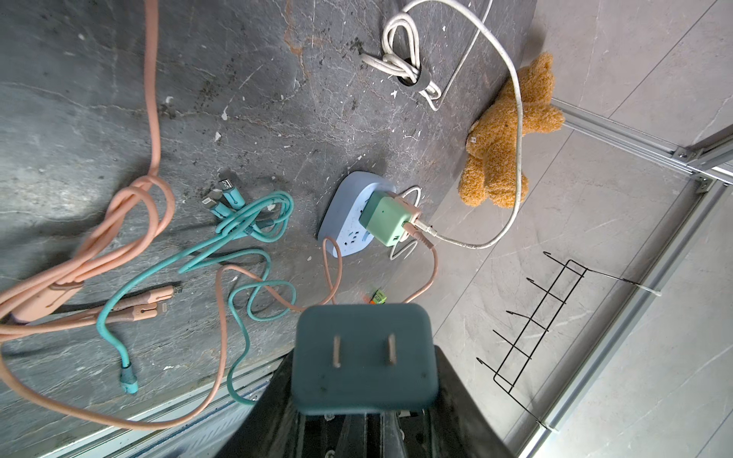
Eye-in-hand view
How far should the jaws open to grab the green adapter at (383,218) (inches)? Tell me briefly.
The green adapter at (383,218) has a width of 1.9 inches.
